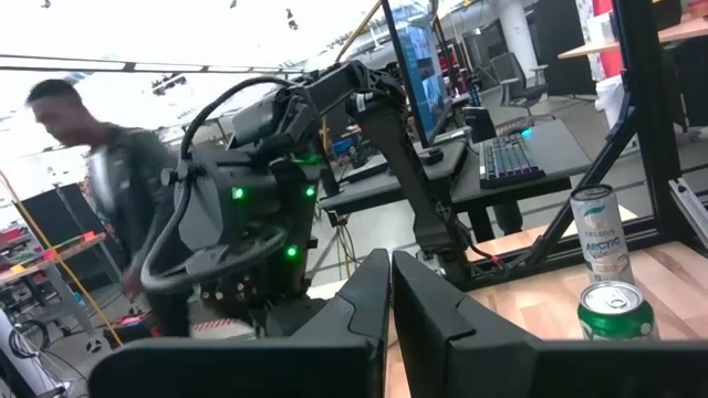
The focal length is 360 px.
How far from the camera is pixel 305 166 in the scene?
0.34 m

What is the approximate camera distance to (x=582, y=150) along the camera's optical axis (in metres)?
0.96

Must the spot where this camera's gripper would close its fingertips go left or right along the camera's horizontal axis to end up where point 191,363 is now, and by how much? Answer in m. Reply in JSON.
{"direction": "left", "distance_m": 0.026}

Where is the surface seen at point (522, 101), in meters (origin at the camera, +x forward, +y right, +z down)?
(4.614, 2.142, -1.312)

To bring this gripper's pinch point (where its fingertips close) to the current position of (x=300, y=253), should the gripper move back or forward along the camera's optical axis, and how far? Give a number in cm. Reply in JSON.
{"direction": "forward", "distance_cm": 23.1}

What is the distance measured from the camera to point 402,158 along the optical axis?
0.58 metres

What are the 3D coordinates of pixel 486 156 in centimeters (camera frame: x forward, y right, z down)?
(114.6, 41.3, -14.7)

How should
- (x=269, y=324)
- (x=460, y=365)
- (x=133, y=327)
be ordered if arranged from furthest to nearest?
(x=133, y=327)
(x=269, y=324)
(x=460, y=365)

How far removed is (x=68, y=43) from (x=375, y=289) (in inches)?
171.24

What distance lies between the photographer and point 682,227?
57.2 cm

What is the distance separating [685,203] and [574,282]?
19.9cm

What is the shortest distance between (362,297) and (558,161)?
1019 millimetres

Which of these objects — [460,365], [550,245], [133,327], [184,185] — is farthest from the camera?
[133,327]

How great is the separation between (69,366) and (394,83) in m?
3.97

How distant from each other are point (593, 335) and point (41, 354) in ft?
12.20

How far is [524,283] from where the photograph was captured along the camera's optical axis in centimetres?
63.5

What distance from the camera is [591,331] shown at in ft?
1.18

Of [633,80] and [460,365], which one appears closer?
[460,365]

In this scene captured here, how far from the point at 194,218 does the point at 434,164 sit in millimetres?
907

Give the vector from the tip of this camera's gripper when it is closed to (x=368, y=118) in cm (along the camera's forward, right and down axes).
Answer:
(44.2, 0.8, -14.8)

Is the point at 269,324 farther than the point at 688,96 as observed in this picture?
No

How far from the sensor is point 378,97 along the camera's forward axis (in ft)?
1.73

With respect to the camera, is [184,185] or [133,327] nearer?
[184,185]

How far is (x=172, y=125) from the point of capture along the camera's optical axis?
468.4cm

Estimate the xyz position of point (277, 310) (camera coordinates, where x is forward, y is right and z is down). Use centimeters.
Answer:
(31.6, -7.1, 9.5)

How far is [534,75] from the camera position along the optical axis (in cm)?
449.0

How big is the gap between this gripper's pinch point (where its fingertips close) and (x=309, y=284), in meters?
0.27
